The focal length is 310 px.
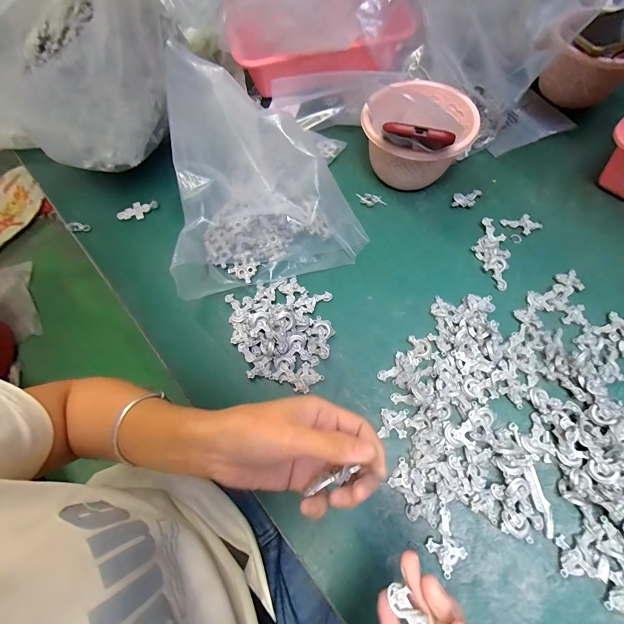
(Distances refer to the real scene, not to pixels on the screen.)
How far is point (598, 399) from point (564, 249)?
0.205 m

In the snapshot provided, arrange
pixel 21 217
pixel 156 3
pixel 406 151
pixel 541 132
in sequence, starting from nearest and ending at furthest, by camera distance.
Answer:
pixel 406 151, pixel 156 3, pixel 541 132, pixel 21 217

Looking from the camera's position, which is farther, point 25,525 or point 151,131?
point 151,131

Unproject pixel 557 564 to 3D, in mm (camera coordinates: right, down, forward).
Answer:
(217, 223, 274)

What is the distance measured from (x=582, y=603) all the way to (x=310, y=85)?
71.7cm

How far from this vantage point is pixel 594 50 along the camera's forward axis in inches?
17.65

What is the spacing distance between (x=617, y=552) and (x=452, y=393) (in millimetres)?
182

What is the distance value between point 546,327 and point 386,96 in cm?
36.1

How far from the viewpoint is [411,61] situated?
1.568 ft

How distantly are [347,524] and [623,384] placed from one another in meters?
0.333

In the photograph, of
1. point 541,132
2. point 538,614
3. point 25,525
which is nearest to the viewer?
point 25,525

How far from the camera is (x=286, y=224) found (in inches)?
16.53

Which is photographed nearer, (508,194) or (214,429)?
(214,429)

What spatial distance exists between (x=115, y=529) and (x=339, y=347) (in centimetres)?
25.4

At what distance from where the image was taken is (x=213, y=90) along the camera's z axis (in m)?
0.410

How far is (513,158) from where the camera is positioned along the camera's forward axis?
0.493 metres

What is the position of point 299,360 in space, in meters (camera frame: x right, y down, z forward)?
(-0.014, 0.057, 0.359)

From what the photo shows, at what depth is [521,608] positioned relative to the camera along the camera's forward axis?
0.264m

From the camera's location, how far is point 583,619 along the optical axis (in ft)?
0.855

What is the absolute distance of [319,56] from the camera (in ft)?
1.645

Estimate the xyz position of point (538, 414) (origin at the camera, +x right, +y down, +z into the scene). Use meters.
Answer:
(0.237, 0.107, 0.325)

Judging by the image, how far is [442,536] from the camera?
28.3 cm

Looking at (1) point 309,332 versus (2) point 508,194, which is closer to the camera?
(1) point 309,332
